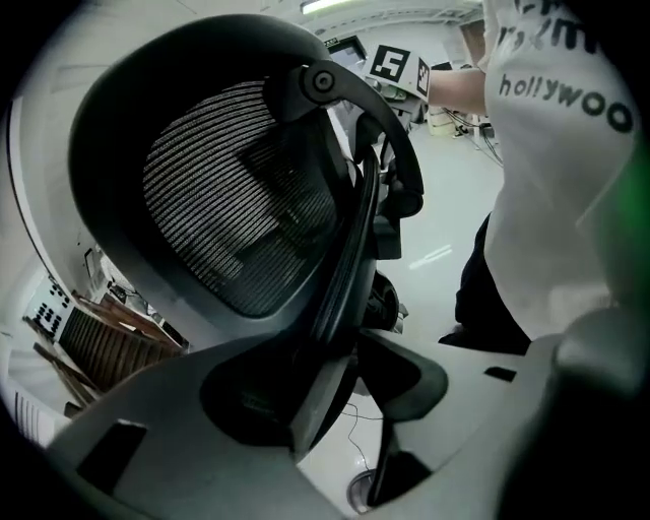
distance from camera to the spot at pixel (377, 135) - 22.1 centimeters
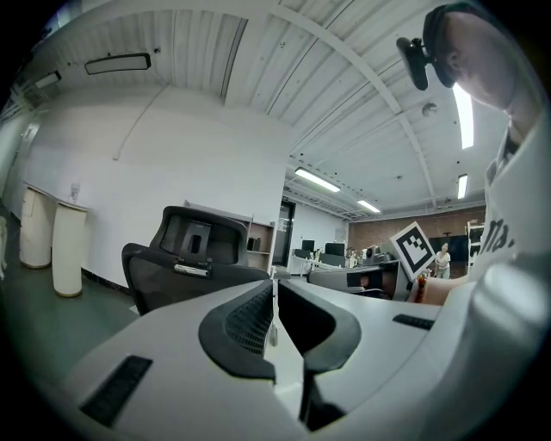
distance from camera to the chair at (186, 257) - 27.9 centimeters
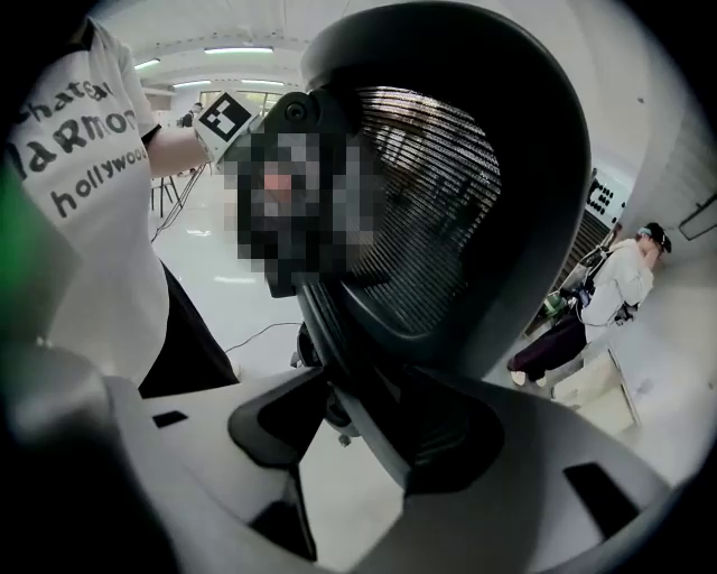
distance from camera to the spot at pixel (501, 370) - 103.5 centimeters
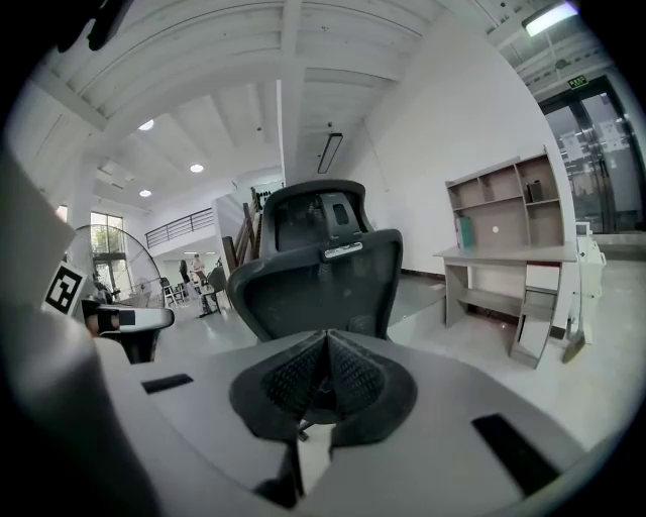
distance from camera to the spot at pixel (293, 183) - 345.9 centimeters
